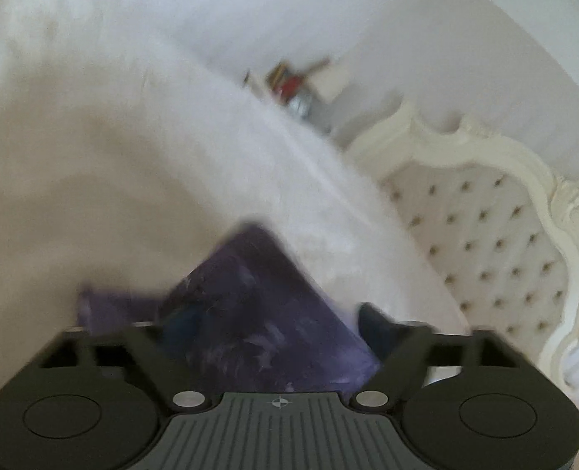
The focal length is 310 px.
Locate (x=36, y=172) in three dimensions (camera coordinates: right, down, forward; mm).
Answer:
(-209, -52, 191)

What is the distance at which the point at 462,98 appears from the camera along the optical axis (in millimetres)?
1289

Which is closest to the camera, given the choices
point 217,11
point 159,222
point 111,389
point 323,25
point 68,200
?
point 111,389

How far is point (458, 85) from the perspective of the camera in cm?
129.5

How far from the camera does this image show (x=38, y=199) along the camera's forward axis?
0.609 feet

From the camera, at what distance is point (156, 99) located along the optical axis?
403 millimetres

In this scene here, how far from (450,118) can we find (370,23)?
69.8 cm

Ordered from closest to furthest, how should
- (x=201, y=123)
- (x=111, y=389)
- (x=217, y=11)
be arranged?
(x=111, y=389) < (x=201, y=123) < (x=217, y=11)

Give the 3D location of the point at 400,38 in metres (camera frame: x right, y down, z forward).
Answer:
(0.637, -1.114, 1.431)

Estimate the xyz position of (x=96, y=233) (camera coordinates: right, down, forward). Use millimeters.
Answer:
(-162, -1, 227)

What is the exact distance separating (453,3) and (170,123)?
184.9 centimetres

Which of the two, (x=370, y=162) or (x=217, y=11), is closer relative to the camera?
(x=217, y=11)

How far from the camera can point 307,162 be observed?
2.784 ft

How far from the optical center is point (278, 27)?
122.9 cm

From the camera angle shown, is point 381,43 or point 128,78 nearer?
point 128,78

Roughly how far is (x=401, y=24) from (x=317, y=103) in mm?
729

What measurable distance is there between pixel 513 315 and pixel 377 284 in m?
0.898

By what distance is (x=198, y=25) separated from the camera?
3.414ft

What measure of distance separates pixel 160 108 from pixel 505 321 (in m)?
1.485

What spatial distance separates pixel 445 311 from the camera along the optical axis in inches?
41.70

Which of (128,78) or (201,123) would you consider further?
(201,123)

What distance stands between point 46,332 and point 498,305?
4.928ft

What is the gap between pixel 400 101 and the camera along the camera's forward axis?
1452 mm
